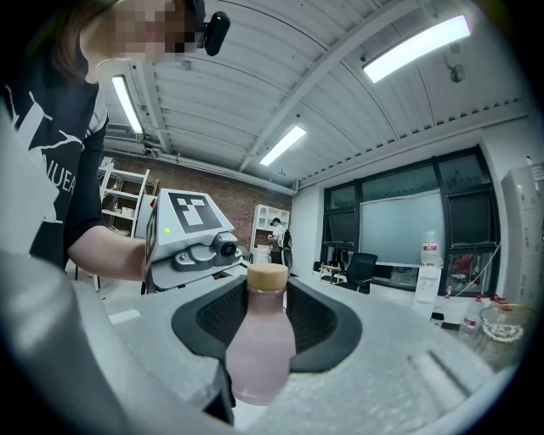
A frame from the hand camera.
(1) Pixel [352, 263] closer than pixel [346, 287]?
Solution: No
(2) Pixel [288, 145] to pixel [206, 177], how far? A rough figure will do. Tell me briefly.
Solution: Measured point to point, pixel [288, 145] and pixel [206, 177] are 2.2 metres apart.
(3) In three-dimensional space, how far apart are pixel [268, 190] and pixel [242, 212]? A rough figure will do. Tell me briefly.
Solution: The direct distance between pixel [268, 190] and pixel [242, 212] works out to 1.0 metres.
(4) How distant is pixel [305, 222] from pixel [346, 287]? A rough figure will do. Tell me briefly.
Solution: Straight-line distance, pixel [346, 287] to pixel [305, 222]: 2.0 metres.
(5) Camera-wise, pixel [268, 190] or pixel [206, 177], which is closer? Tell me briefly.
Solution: Of pixel [268, 190] and pixel [206, 177], the shallower in depth is pixel [206, 177].
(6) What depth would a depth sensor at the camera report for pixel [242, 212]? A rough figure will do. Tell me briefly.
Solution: Pixel [242, 212] appears at a camera distance of 3.4 metres.
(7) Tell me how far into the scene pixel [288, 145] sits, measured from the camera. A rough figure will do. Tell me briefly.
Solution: From the lens, pixel [288, 145] is about 1.8 metres away.
